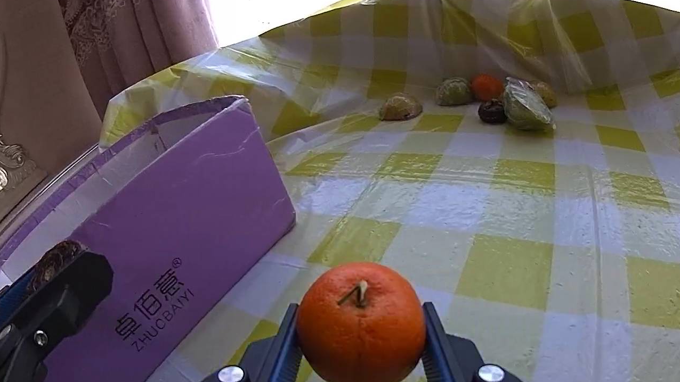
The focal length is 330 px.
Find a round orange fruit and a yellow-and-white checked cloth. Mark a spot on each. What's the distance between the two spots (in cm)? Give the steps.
Round orange fruit: at (359, 320), depth ≈ 9.2 cm
Yellow-and-white checked cloth: at (617, 252), depth ≈ 17.4 cm
Gap across the image ≈ 17.4 cm
Depth gap = 17.4 - 9.2 = 8.2 cm
Distance = √(gap across the image² + depth gap²) = √(17.4² + 8.2²) = 19.2 cm
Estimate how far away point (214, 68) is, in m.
0.42
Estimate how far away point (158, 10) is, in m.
0.41
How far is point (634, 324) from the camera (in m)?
0.13
